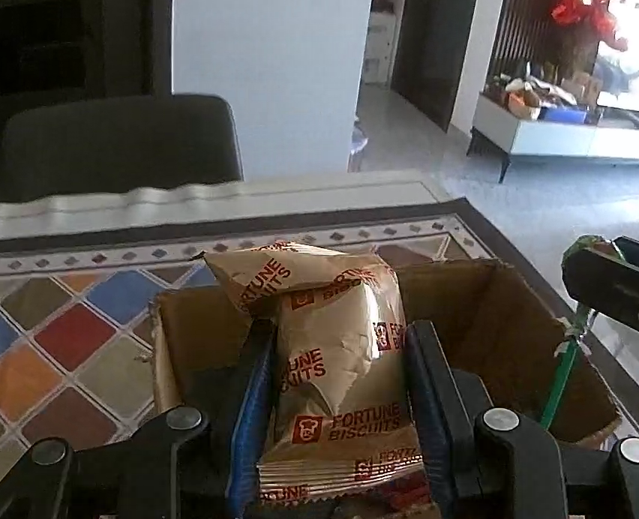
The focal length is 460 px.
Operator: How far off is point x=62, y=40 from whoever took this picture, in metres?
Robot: 2.5 metres.
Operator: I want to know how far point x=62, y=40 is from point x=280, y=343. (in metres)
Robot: About 3.3 metres.
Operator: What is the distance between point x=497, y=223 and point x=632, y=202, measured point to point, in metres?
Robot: Approximately 1.2 metres.
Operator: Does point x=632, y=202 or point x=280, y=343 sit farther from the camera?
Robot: That would be point x=632, y=202.
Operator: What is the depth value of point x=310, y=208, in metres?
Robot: Point x=310, y=208 sits about 0.6 metres away.
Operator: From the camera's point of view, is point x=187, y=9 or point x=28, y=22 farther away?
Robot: Point x=28, y=22.
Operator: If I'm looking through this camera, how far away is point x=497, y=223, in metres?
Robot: Around 2.0 metres.
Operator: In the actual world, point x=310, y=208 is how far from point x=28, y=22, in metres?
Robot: My estimate is 3.0 metres.
